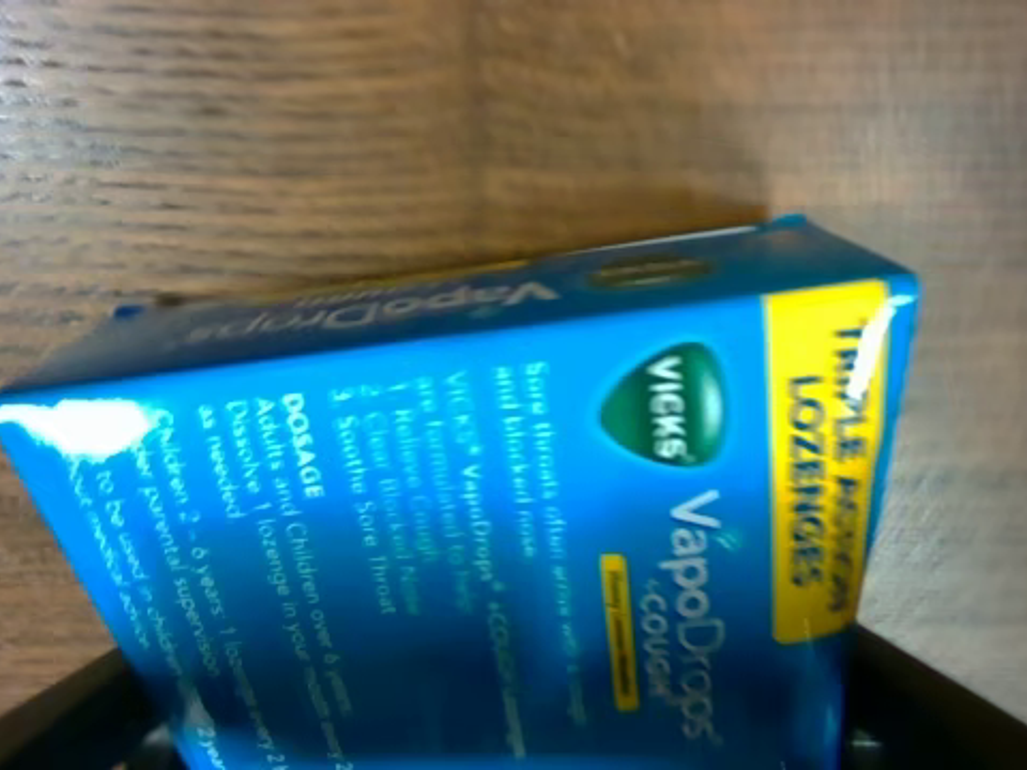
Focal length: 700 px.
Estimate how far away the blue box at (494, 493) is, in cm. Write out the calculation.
True size ≈ 7.8 cm
Opposite edges: (35, 496), (880, 492)
Apparent size = √((880 - 35)² + (496 - 492)²) = 845 px
Distance from the camera = focal length · true size / apparent size = 700 · 7.8 / 845 = 6.5 cm
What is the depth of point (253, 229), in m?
0.080
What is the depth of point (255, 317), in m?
0.074
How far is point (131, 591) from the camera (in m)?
0.067
